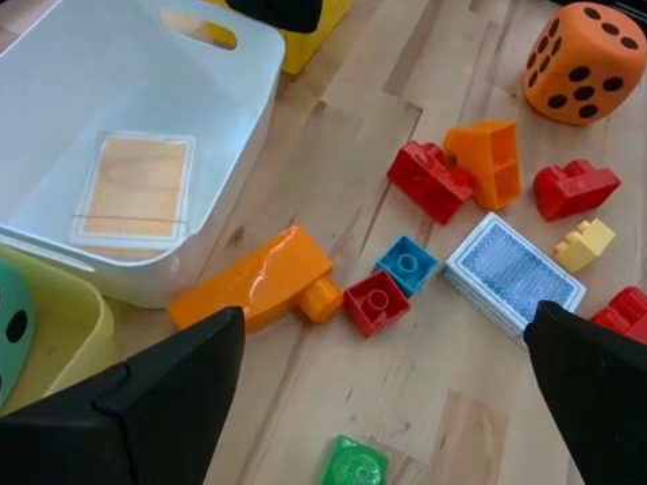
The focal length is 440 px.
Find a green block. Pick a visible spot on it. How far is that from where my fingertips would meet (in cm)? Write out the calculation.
Where the fingertips would meet: pixel (387, 322), depth ≈ 11.0 cm
Green block: pixel (354, 464), depth ≈ 22.1 cm
Ahead = object depth - fingertip depth = 22.1 - 11.0 = 11.1 cm
Right of the fingertips ≈ -0.6 cm
Down from the fingertips ≈ 9.2 cm
Total distance = sqrt(ahead^2 + right^2 + down^2) = sqrt(11.1^2 + (-0.6)^2 + 9.2^2) = 14.4 cm
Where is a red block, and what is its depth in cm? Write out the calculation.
Position in the image: (376, 301)
Edge pixels: (349, 318), (399, 287)
Apparent size = sqrt((399 - 349)^2 + (318 - 287)^2) = 59 px
Physical size ≈ 3.8 cm
Depth = focal length * physical size / apparent size = 440 * 3.8 / 59 = 28.3 cm
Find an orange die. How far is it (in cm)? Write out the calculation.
Position in the image: (582, 60)
Edge pixels: (536, 41), (634, 90)
Apparent size = sqrt((634 - 536)^2 + (90 - 41)^2) = 110 px
Physical size ≈ 10.1 cm
Depth = focal length * physical size / apparent size = 440 * 10.1 / 110 = 40.4 cm
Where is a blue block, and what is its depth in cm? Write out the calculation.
Position in the image: (407, 260)
Edge pixels: (387, 250), (426, 280)
Apparent size = sqrt((426 - 387)^2 + (280 - 250)^2) = 49 px
Physical size ≈ 3.3 cm
Depth = focal length * physical size / apparent size = 440 * 3.3 / 49 = 29.6 cm
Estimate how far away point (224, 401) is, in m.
0.093
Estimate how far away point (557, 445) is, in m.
0.280
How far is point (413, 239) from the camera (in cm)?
33.3
